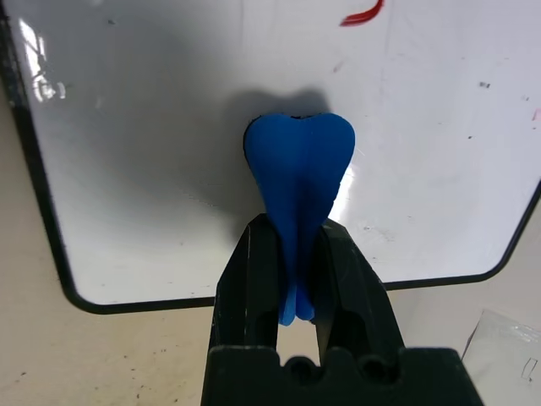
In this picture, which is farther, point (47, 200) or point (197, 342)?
point (197, 342)

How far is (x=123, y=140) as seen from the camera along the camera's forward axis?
119 millimetres

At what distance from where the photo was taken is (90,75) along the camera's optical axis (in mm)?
106

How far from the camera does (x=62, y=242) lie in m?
0.132

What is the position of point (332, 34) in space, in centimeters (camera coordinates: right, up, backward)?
(2.3, 5.8, -11.4)

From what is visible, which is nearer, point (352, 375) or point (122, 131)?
point (352, 375)

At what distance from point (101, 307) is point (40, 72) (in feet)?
0.331

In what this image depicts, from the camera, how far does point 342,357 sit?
0.207ft

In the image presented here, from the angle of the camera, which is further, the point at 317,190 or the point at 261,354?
the point at 317,190

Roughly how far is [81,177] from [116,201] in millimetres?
15

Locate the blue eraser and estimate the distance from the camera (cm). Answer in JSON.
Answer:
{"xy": [300, 169], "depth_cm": 10.8}

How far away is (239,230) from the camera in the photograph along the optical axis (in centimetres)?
14.9

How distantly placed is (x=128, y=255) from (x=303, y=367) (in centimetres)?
10.1

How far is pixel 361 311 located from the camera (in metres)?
0.079

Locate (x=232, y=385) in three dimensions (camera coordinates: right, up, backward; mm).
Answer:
(-6, -32, -58)

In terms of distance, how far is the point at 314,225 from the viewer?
0.357ft

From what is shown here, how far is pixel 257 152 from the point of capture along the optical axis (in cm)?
10.8

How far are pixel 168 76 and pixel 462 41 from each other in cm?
10.9
